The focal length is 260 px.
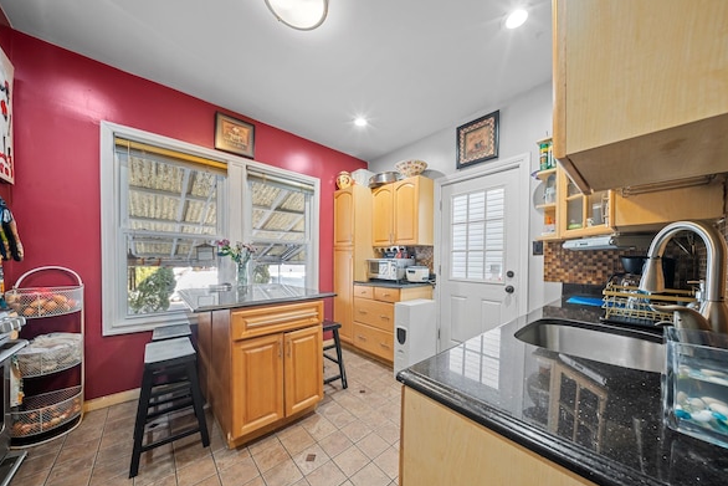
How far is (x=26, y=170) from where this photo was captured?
1.86m

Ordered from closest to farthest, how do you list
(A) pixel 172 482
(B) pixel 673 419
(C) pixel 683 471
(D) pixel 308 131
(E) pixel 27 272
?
(C) pixel 683 471 < (B) pixel 673 419 < (A) pixel 172 482 < (E) pixel 27 272 < (D) pixel 308 131

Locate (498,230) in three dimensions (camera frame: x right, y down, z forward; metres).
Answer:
(1.33, -0.12, 2.54)

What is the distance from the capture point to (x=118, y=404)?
210 cm

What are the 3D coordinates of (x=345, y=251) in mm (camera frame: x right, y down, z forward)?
(-221, 114, 3422)

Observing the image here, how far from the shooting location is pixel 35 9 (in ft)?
5.57

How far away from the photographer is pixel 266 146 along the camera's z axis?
296 centimetres

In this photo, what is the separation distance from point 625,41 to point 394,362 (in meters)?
2.67

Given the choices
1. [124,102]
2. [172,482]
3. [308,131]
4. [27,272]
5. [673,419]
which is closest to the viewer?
[673,419]

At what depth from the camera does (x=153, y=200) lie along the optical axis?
2.40m

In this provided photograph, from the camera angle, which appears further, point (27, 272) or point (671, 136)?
point (27, 272)

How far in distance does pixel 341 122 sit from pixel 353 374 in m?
2.64

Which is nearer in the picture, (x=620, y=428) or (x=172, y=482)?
(x=620, y=428)

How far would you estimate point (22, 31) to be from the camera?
187cm

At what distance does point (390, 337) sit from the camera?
2729mm

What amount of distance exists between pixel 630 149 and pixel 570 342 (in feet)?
3.78

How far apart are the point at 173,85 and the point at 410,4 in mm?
2100

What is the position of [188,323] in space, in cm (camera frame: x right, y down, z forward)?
(-156, 72, 239)

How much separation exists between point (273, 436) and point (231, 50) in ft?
8.83

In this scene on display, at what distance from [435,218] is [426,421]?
2.65m

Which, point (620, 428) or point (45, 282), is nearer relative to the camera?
point (620, 428)

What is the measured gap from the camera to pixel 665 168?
56 cm

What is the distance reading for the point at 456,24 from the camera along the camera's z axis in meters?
1.68
